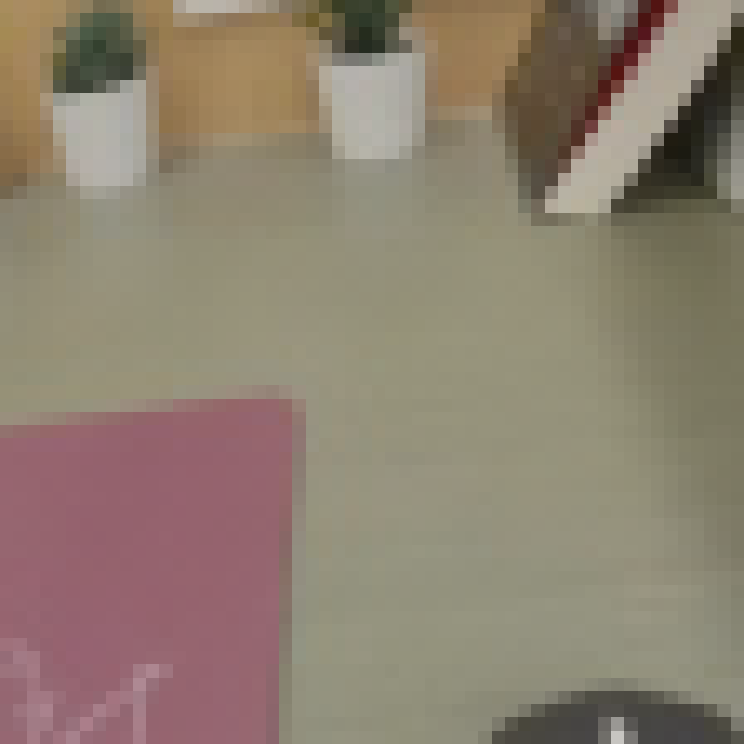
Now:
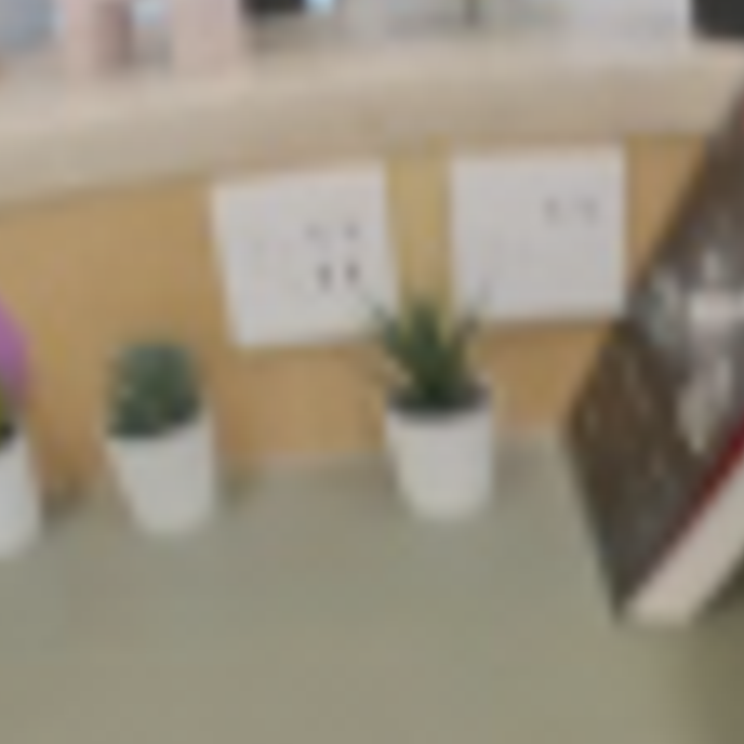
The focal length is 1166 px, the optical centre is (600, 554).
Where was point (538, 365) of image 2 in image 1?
[473, 38]
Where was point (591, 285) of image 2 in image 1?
out of view
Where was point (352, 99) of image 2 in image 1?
out of view
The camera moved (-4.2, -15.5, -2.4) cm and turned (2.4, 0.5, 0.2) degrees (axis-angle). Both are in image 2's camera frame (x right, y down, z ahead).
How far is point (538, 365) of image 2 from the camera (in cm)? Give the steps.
In image 1: (473, 38)
Lens distortion: too large to triangulate
Depth by eye: about 63.5 cm
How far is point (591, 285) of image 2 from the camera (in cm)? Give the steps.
In image 1: out of view, so can't triangulate
Depth by eye: about 60.7 cm
